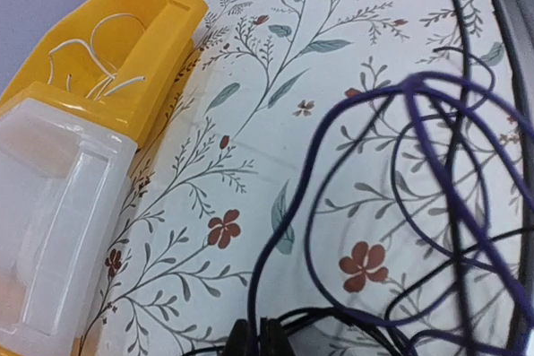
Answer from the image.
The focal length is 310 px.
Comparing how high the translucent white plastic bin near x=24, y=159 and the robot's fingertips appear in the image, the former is higher.
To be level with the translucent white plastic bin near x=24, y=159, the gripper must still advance 125 millimeters.
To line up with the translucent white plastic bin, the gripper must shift left.
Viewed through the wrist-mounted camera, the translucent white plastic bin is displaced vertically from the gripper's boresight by 12 millimeters up.
